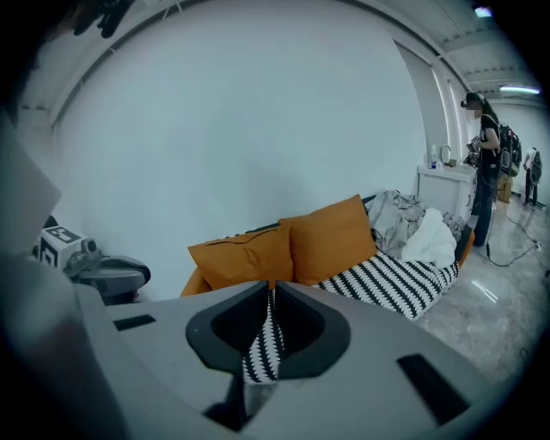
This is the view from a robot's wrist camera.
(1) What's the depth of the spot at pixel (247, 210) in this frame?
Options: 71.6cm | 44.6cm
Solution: 71.6cm
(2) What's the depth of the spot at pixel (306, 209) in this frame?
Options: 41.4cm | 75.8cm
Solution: 75.8cm
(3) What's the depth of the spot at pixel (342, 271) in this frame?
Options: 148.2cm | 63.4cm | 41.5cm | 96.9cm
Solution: 63.4cm
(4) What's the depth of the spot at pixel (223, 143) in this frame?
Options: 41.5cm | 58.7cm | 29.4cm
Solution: 58.7cm
